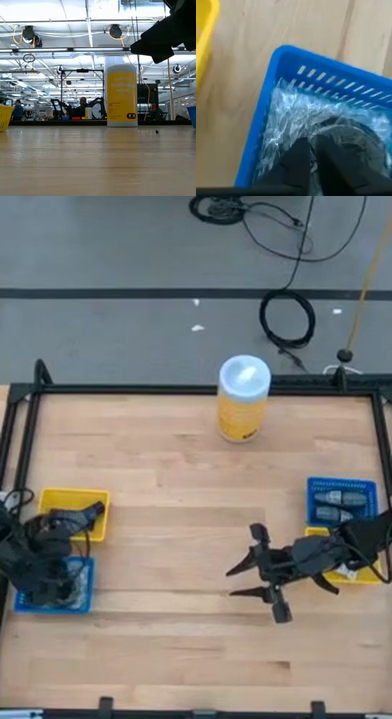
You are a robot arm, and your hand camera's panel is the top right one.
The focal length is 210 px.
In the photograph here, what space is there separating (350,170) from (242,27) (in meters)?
0.147

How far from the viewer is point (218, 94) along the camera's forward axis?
0.166 m

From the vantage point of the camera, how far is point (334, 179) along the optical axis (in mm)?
75

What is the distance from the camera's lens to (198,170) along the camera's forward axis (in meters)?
0.158

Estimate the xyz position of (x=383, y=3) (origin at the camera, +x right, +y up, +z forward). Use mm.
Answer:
(85, 89, 205)

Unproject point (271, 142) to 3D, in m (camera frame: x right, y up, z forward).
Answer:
(-0.014, -0.027, 0.128)

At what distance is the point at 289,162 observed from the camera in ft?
0.243

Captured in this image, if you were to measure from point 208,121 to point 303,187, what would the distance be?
124 millimetres

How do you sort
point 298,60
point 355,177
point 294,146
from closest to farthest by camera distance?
point 355,177 < point 294,146 < point 298,60

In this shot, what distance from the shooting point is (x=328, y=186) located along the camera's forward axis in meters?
0.083

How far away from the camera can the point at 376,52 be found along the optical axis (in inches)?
7.83

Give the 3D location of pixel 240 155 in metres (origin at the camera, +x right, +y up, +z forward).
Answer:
(-0.043, -0.046, 0.166)

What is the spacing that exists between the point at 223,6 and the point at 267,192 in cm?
17.3

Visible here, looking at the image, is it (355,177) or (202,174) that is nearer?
(355,177)

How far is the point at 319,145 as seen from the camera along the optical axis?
0.319 feet

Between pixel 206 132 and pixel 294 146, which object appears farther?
pixel 206 132

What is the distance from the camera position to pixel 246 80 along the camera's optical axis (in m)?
0.172

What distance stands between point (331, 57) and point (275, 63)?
0.081 meters

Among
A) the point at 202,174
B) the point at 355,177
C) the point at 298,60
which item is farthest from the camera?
the point at 202,174

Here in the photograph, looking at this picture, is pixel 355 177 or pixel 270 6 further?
pixel 270 6

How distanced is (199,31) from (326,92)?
10.0 centimetres

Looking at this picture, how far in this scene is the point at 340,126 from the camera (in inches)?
5.40

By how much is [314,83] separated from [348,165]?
3.20 inches
